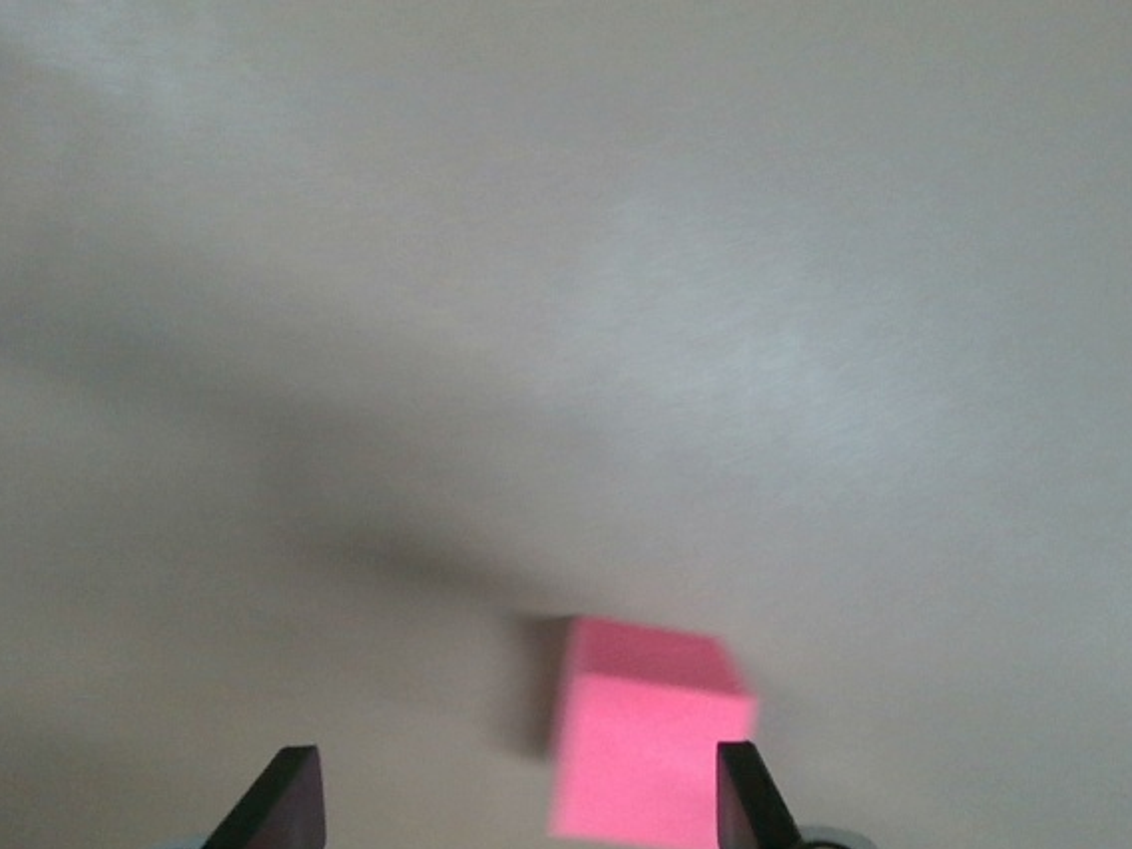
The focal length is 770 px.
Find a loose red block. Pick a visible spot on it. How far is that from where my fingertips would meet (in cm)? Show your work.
Where the fingertips would meet: at (519, 762), depth ≈ 16.4 cm
Loose red block: at (646, 738), depth ≈ 25.2 cm
Ahead = object depth - fingertip depth = 25.2 - 16.4 = 8.8 cm
Right of the fingertips ≈ 3.6 cm
Down from the fingertips ≈ 2.4 cm
Total distance = √(ahead² + right² + down²) = √(8.8² + 3.6² + 2.4²) = 9.8 cm
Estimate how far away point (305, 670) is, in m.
0.307
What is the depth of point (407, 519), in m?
0.300
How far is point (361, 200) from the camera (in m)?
0.283
